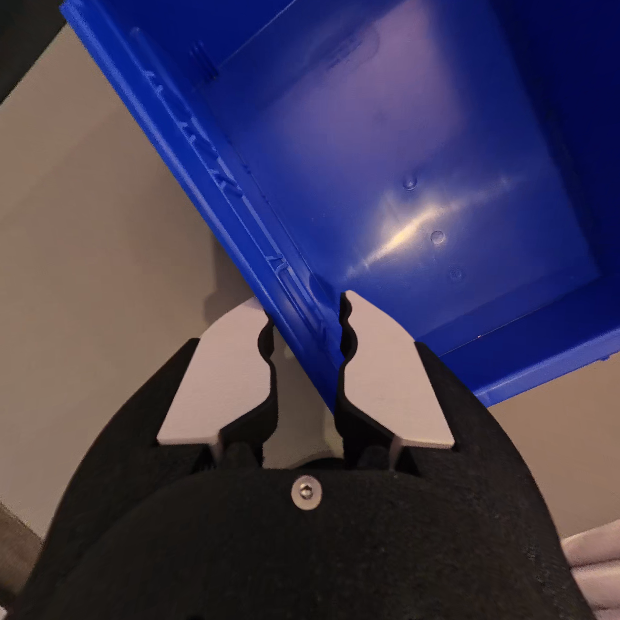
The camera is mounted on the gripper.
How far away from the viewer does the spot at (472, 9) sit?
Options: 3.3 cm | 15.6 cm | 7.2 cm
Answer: 15.6 cm
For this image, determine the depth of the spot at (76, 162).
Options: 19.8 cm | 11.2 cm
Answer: 19.8 cm
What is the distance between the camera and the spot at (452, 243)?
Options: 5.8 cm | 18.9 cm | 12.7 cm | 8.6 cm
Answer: 18.9 cm
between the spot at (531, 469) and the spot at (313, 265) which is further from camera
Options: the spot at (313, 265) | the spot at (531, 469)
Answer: the spot at (531, 469)
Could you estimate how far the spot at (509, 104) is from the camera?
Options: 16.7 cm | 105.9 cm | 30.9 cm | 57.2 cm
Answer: 16.7 cm
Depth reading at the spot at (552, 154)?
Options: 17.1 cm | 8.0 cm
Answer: 17.1 cm
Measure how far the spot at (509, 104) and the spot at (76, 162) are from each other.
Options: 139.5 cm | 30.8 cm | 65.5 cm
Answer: 30.8 cm
